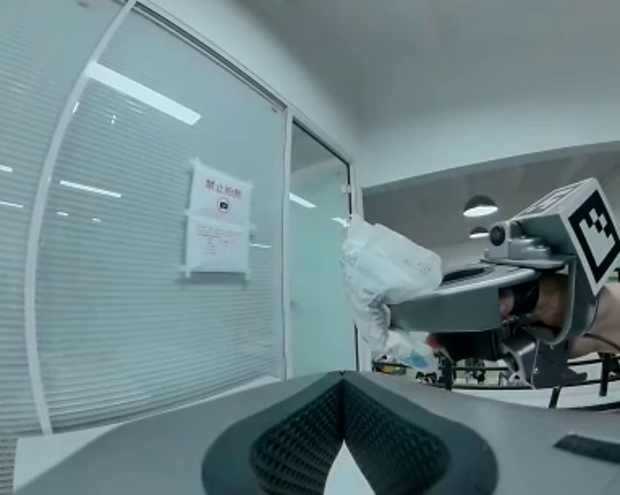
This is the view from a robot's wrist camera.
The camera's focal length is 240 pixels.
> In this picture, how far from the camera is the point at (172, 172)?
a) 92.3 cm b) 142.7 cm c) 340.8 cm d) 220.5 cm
a
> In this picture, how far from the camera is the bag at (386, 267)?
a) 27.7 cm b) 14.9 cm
b
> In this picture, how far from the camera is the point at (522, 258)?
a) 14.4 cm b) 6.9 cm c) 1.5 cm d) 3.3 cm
a
